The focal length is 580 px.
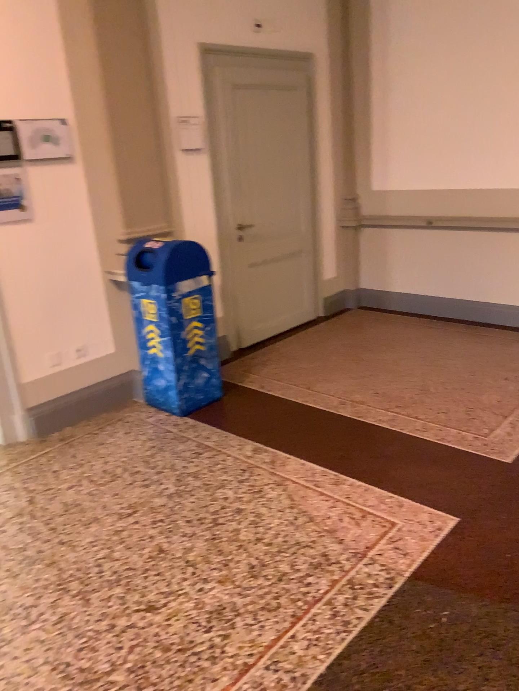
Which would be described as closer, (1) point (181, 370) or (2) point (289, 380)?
(1) point (181, 370)

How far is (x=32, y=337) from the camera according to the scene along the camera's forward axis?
11.2 feet

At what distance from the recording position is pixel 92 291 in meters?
3.69

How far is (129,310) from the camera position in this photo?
3.53 meters

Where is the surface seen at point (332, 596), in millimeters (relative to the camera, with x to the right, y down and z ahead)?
(264, 924, 2053)

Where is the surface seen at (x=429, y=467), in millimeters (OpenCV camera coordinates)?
(839, 632, 2816)

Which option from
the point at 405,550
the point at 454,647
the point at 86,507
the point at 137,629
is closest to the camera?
the point at 454,647

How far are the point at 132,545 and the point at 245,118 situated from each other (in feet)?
10.8

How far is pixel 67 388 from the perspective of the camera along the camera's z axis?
3.63 m

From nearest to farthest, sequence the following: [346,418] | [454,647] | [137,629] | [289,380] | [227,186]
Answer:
[454,647] < [137,629] < [346,418] < [289,380] < [227,186]

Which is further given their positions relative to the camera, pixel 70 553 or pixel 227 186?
pixel 227 186

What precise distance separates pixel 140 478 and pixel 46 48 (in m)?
2.41

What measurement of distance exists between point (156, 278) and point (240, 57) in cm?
202

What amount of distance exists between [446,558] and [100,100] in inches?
122

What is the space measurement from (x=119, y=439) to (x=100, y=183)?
1.59m

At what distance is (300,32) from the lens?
15.9 feet

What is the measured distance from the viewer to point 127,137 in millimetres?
3621

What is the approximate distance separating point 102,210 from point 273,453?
1.86m

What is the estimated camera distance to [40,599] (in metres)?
2.14

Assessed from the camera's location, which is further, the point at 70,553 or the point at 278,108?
the point at 278,108

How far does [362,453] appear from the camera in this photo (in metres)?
2.99

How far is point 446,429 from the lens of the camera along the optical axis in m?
3.17

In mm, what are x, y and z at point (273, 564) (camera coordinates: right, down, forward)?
(57, 881, 2240)
